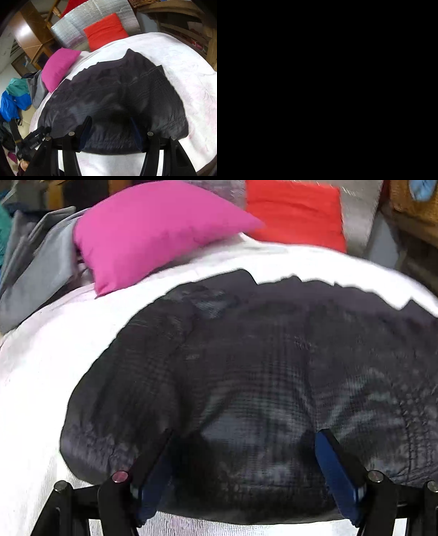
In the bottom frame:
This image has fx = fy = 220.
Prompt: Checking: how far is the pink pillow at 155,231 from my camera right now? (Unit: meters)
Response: Somewhere near 0.368 meters.

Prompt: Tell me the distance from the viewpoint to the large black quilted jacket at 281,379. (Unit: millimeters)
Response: Roughly 135 millimeters from the viewpoint.

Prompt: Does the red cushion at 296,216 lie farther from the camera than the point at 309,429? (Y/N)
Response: Y

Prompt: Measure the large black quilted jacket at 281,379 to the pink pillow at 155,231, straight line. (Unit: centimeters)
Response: It comes to 38.6 centimeters.

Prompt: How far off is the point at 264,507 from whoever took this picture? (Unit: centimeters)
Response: The camera is 9.1 centimeters from the point at 264,507.

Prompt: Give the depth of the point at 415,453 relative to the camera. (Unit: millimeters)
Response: The point at 415,453 sits about 88 millimeters away.

